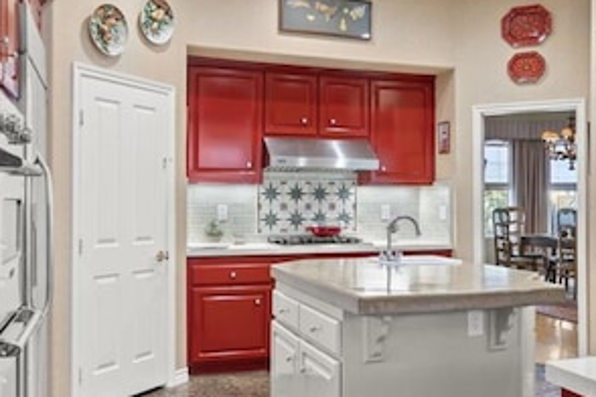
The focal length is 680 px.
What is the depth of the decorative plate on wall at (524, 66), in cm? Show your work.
Edge pixels: (506, 68), (546, 68)
Actual size: about 30.8 cm
Apparent size = 546 - 506 = 40 px
Distance from the camera = focal length * actual size / apparent size = 680 * 30.8 / 40 = 523.6 cm
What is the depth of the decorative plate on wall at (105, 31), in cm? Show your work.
Edge pixels: (108, 3), (108, 58)
Actual size: about 32.0 cm
Apparent size = 58 - 3 = 55 px
Distance from the camera = focal length * actual size / apparent size = 680 * 32.0 / 55 = 395.6 cm
